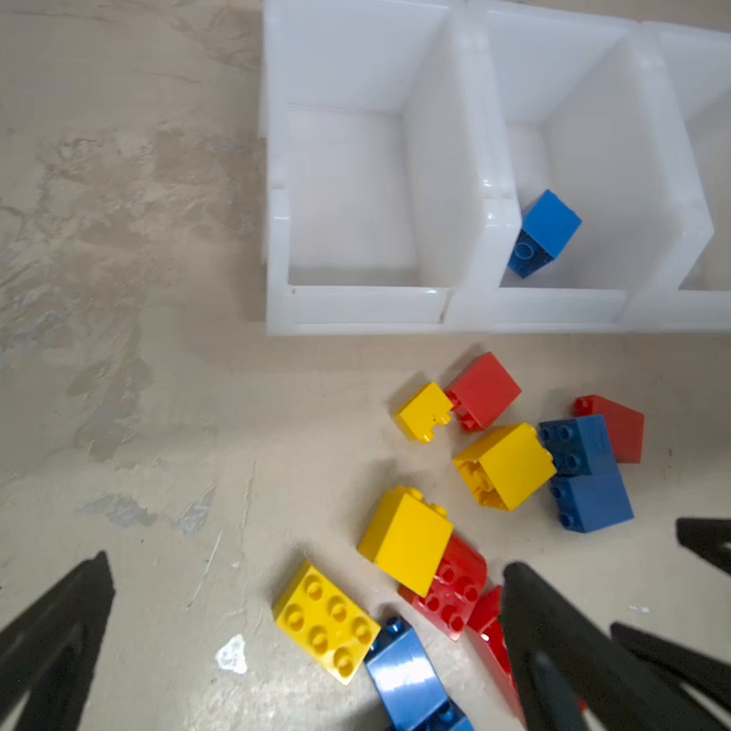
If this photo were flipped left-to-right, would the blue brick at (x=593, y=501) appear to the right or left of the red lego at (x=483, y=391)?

left

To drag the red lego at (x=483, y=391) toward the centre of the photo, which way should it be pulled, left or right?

left

